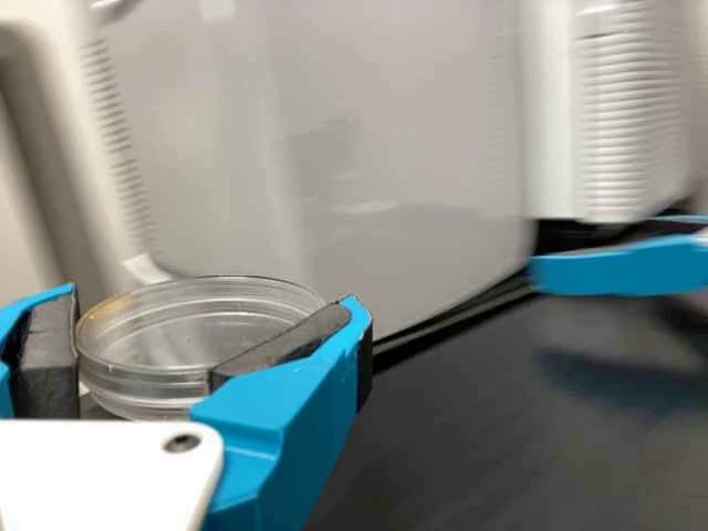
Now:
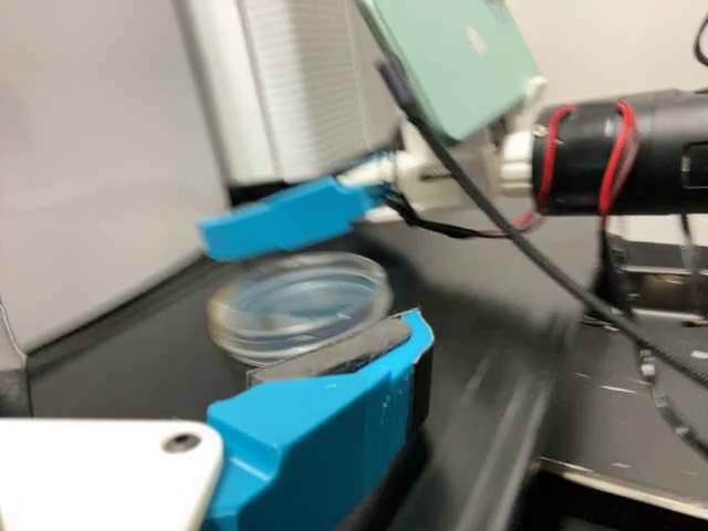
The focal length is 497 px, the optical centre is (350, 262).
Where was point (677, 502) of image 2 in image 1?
out of view
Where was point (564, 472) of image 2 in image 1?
out of view
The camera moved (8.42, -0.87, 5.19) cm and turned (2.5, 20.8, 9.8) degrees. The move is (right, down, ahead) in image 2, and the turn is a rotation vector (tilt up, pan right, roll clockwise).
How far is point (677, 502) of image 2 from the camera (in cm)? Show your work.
Match in image 1: out of view, so can't triangulate
Depth by eye ~ 24.9 cm
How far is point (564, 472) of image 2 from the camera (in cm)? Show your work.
Match in image 1: out of view, so can't triangulate
Depth by eye ~ 26.4 cm
